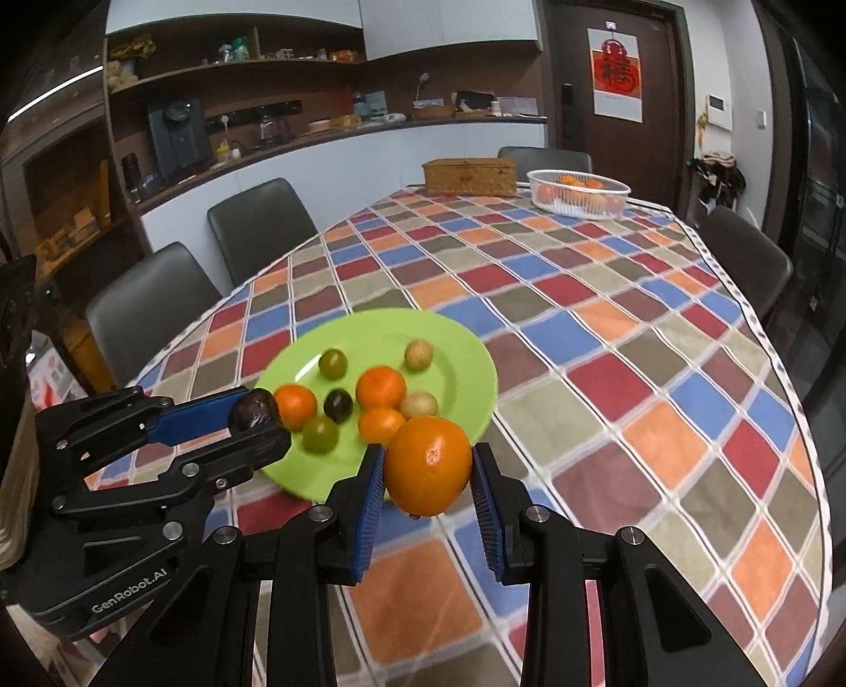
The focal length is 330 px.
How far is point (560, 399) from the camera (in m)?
0.259
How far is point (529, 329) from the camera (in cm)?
33.3
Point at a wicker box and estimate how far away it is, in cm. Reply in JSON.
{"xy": [462, 175], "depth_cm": 77.3}
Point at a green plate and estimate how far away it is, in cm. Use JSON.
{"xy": [459, 378], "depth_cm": 27.2}
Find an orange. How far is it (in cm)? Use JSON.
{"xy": [427, 456], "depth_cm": 10.6}
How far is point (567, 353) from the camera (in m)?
0.300
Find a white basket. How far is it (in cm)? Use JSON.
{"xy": [562, 198], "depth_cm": 64.1}
